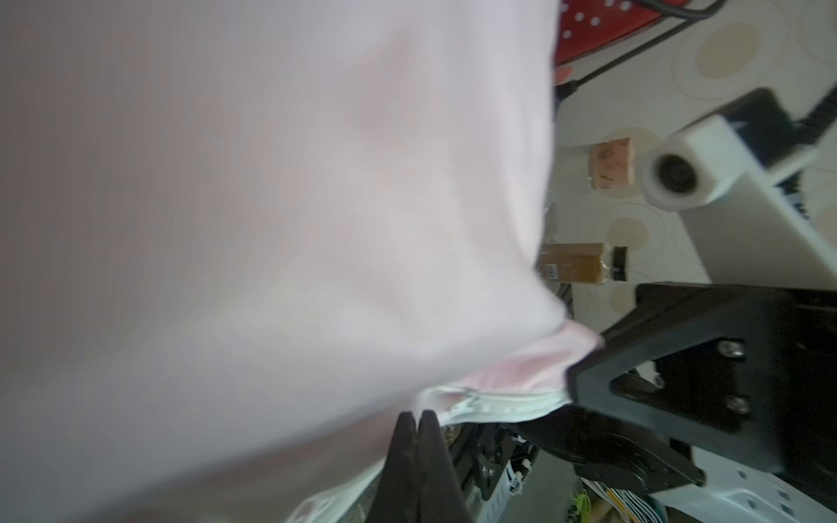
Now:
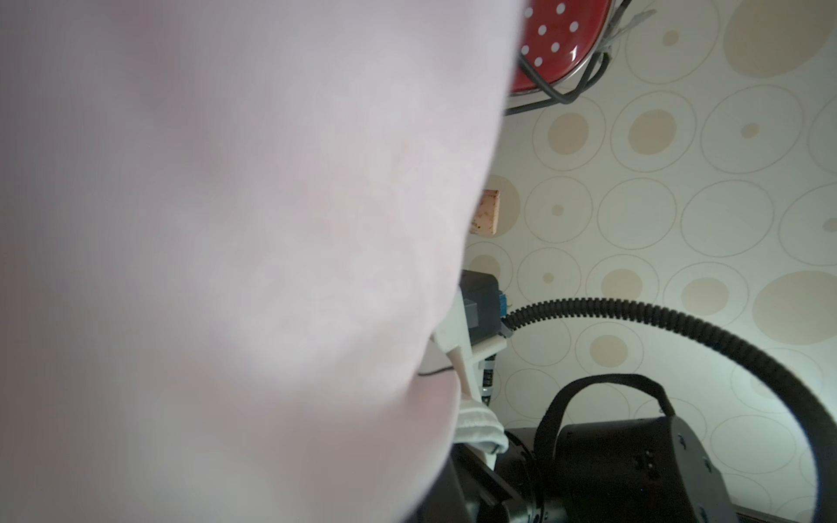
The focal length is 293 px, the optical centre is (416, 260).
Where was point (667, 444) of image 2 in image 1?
moved
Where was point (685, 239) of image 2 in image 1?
out of view
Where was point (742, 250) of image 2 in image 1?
out of view
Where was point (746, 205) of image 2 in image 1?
out of view
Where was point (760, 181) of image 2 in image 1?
out of view
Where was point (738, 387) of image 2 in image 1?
out of view
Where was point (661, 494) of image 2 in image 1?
moved
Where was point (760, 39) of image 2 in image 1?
out of view
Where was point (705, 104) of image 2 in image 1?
out of view
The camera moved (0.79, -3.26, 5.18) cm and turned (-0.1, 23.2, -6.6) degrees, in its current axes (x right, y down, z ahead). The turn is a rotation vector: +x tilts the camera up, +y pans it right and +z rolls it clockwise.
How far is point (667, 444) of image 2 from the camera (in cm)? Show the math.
Match in image 1: it moved, so can't triangulate
Estimated depth ≈ 13.6 cm
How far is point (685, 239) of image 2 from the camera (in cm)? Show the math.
Match in image 1: out of view, so can't triangulate
Estimated depth ≈ 44.3 cm
